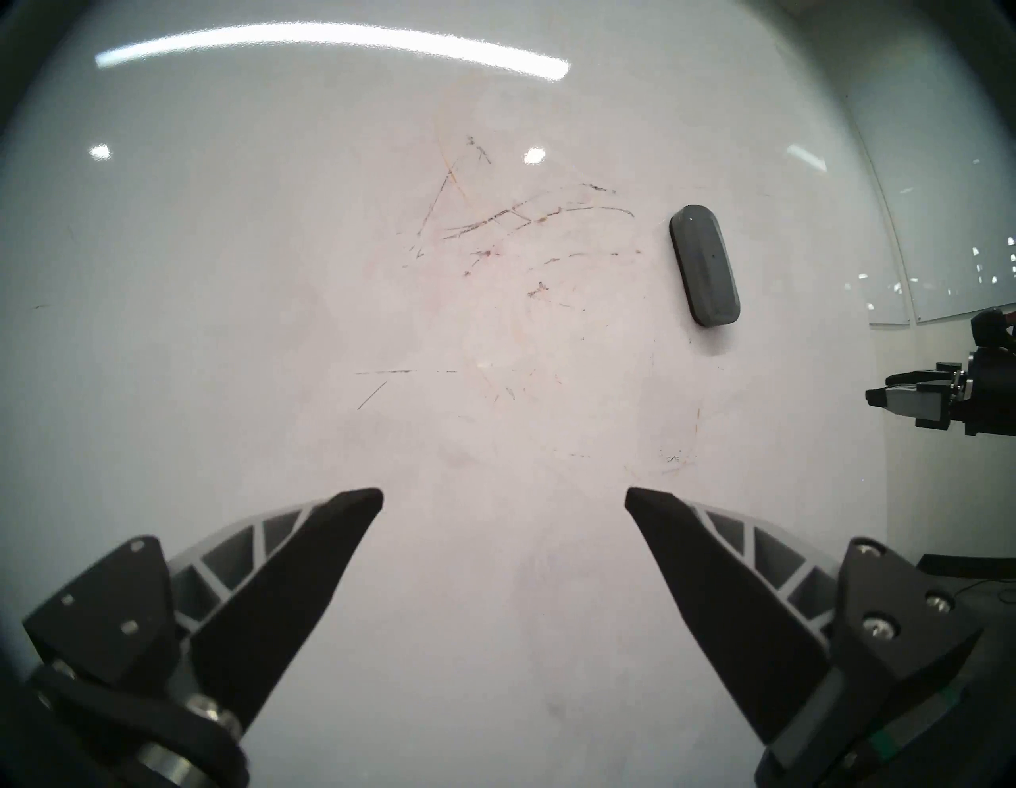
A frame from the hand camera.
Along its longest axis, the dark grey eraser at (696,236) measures 12.4 centimetres.
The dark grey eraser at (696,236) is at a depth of 36.2 centimetres.
